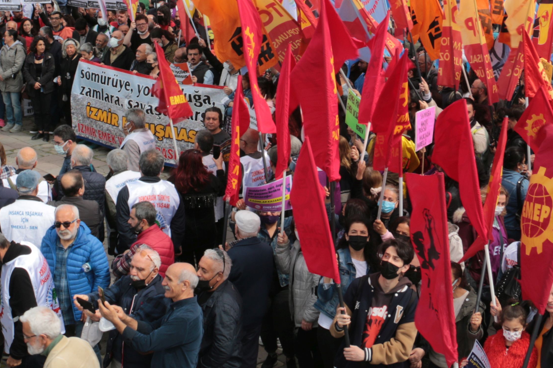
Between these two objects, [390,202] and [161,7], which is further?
[161,7]

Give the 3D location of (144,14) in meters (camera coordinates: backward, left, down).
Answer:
(-15.25, 1.96, -2.52)

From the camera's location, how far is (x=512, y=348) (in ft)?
21.7

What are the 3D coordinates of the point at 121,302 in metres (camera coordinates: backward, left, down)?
(-6.85, 1.02, 0.78)

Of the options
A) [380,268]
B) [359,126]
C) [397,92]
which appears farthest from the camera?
[359,126]

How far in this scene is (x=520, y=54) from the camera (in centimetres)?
1170

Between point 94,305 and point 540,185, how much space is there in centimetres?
279

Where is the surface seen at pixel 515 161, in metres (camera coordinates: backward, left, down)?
(-9.21, -2.03, -0.21)

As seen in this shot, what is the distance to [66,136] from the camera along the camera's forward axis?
967 cm

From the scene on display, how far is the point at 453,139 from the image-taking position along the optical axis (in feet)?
23.7

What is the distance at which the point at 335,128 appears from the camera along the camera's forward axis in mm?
7769

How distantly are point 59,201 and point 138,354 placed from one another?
2.24 meters

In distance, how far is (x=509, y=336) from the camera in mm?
6502

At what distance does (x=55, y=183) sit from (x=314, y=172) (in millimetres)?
2737

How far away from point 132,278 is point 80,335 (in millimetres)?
1224

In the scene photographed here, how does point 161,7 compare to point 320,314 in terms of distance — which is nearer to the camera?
point 320,314

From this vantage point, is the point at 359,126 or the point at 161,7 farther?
the point at 161,7

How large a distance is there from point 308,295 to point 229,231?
1144 millimetres

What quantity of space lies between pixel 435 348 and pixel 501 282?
1.24 metres

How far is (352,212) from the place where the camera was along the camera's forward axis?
24.4ft

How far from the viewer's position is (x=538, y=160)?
6.53 m

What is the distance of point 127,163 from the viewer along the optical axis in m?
9.79

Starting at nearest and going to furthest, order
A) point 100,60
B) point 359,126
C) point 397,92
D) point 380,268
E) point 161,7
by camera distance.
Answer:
point 380,268 < point 397,92 < point 359,126 < point 100,60 < point 161,7
